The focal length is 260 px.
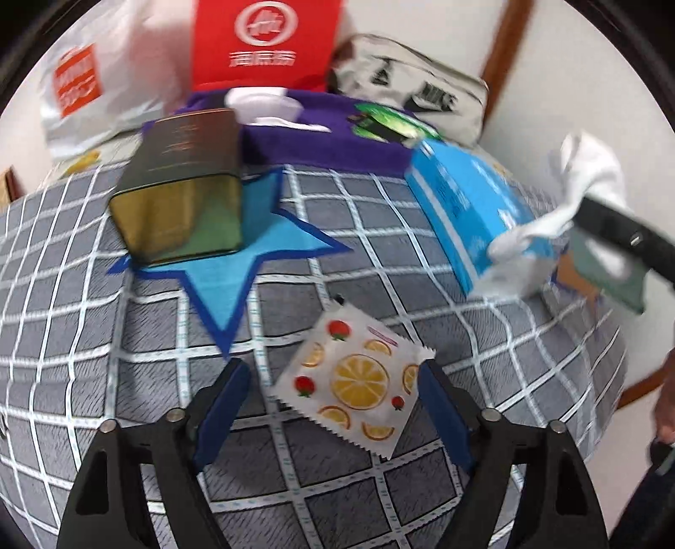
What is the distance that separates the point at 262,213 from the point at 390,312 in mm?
117

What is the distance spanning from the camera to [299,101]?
323mm

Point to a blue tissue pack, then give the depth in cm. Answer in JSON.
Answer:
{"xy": [468, 211], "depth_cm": 16.4}

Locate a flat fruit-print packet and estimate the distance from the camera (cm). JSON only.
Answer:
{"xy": [352, 376], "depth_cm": 12.3}

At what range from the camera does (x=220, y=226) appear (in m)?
0.140

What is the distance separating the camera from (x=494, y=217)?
15.2 cm

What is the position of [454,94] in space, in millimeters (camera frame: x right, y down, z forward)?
(237, -386, 350)

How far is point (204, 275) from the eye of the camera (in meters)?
0.145

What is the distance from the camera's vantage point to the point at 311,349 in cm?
12.7

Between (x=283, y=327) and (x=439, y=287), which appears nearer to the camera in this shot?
(x=283, y=327)

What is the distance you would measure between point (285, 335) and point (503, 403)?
0.146 m

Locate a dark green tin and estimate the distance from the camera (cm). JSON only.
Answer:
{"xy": [182, 203], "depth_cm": 11.5}

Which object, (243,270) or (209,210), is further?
(243,270)

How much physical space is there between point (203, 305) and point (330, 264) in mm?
83

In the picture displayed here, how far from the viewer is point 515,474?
3.99 inches

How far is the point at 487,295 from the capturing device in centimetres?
17.3

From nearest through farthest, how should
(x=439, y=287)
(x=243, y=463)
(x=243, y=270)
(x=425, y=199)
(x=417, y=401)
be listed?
(x=243, y=463)
(x=417, y=401)
(x=243, y=270)
(x=439, y=287)
(x=425, y=199)

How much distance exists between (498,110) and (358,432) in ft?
2.746

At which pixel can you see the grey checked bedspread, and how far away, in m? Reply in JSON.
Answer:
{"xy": [127, 346], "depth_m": 0.105}

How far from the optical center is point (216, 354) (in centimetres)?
11.8

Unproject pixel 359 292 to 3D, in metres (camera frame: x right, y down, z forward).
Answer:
(0.016, -0.001, 0.158)
